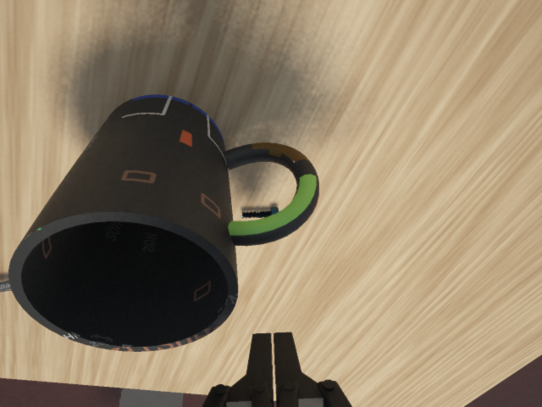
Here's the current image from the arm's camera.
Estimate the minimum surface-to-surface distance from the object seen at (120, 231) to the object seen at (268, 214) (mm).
26 millimeters
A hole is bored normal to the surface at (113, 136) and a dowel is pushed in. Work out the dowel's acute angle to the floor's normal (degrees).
87 degrees
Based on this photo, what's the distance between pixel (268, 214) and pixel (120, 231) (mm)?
90 millimeters
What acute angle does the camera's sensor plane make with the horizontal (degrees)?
39 degrees
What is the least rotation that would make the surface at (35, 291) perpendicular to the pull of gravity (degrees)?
88 degrees
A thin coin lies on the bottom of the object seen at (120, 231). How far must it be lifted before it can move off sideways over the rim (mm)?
91 millimeters
